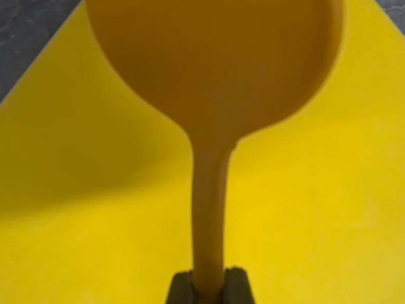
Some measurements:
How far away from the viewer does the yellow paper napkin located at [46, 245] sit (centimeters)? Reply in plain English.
I'd say 13.5 centimetres.
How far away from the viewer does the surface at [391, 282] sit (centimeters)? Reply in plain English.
I'd say 17.7 centimetres.
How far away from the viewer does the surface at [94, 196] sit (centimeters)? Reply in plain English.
I'd say 13.3 centimetres.
